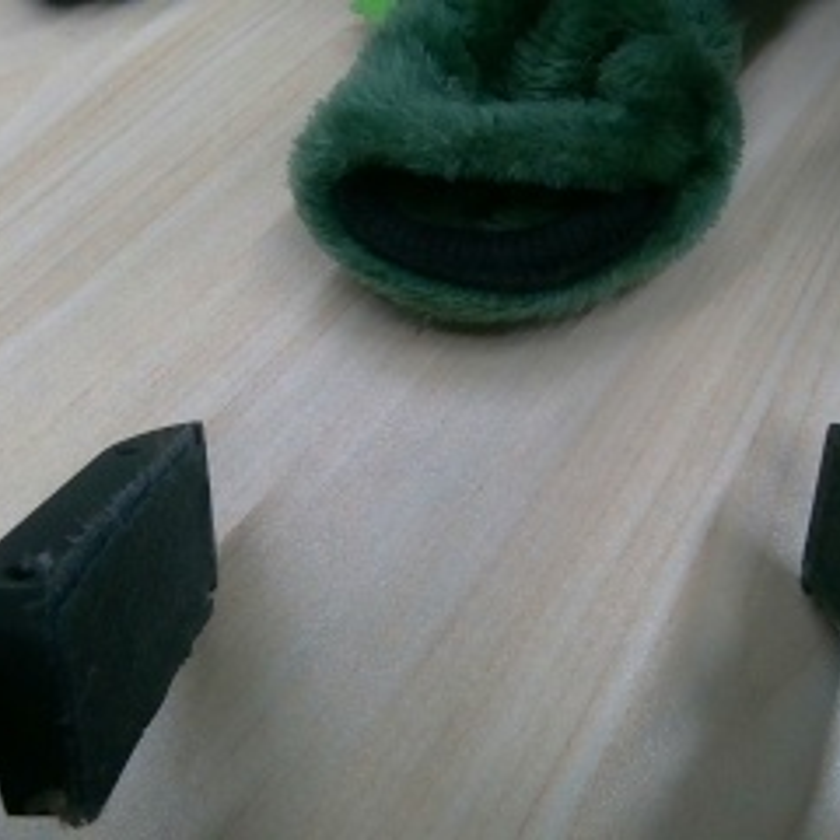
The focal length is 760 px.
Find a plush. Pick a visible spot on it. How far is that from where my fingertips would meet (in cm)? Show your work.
Where the fingertips would meet: at (509, 470), depth ≈ 11.4 cm
Plush: at (512, 162), depth ≈ 10.8 cm
Forward = object depth − fingertip depth = 10.8 − 11.4 = -0.6 cm
Right of the fingertips ≈ 0.0 cm
Down from the fingertips ≈ -4.4 cm
Distance = √(forward² + right² + down²) = √((-0.6)² + 0.0² + (-4.4)²) = 4.4 cm
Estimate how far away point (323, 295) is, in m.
0.126
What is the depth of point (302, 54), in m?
0.155
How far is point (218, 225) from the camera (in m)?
0.133
